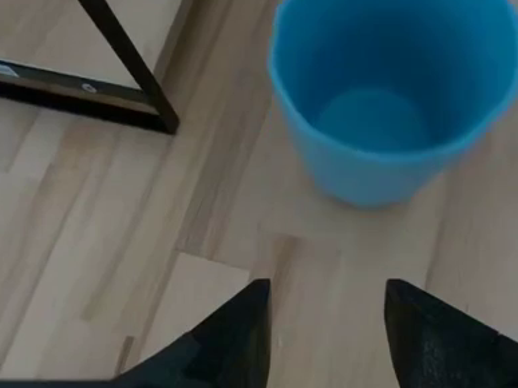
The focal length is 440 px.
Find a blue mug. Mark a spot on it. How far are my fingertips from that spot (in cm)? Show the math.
Where the fingertips would meet: pixel (336, 304), depth ~ 11.0 cm
Blue mug: pixel (395, 54), depth ~ 21.4 cm
Ahead = object depth - fingertip depth = 21.4 - 11.0 = 10.4 cm
Right of the fingertips ~ 3.9 cm
Down from the fingertips ~ -10.5 cm
Straight-line distance = sqrt(ahead**2 + right**2 + down**2) = sqrt(10.4**2 + 3.9**2 + (-10.5)**2) = 15.3 cm
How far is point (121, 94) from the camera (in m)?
0.23
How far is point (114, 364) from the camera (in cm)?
23.1
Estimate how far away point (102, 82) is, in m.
0.23
